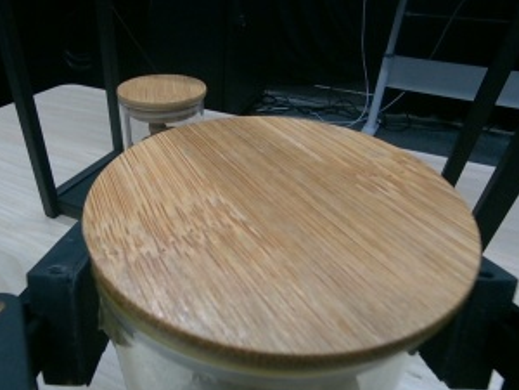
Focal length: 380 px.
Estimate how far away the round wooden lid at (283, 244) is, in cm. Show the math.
Real size ≈ 6.9 cm
Endpoints: (87, 244), (478, 244)
Apparent size = 478 - 87 = 391 px
Distance = focal length * real size / apparent size = 380 * 6.9 / 391 = 6.7 cm
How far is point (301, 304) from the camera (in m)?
0.056
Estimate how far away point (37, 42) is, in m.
1.406
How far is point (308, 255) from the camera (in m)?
0.064
